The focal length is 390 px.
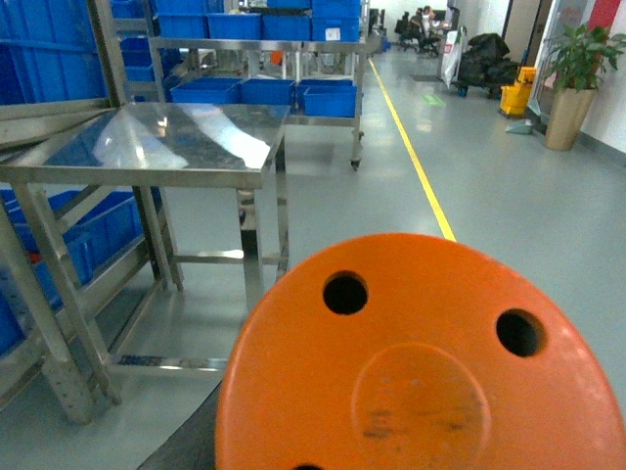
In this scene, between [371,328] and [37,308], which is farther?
[37,308]

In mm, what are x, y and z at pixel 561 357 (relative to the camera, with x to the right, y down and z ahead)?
(43, 20, 70)

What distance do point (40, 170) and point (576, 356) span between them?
0.96m

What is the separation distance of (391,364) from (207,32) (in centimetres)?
314.5

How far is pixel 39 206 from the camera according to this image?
33.22 inches

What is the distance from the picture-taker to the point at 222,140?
0.97 metres

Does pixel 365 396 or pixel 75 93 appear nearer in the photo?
pixel 365 396

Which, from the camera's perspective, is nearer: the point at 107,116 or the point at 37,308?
the point at 37,308

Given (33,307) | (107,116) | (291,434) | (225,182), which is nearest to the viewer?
(291,434)

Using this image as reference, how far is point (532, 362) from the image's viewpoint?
0.07 meters

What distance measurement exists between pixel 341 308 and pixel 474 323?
0.03 meters

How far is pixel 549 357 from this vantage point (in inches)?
2.74

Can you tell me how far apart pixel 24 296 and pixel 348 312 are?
104.4cm

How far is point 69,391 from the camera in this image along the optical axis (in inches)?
41.70

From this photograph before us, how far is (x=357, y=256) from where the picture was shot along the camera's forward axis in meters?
0.08

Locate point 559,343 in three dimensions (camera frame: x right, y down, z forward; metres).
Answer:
(0.044, 0.018, 0.071)

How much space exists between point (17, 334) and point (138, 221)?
742mm

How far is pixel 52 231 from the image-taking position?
885 mm

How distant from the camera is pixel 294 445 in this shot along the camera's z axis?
64 millimetres

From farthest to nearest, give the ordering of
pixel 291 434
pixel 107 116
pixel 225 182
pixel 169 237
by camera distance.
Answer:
pixel 169 237 > pixel 107 116 > pixel 225 182 > pixel 291 434

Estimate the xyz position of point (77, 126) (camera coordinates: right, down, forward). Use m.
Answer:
(-0.644, -0.313, 1.041)

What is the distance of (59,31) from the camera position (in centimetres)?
108.2

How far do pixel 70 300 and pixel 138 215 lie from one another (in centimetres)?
71.7
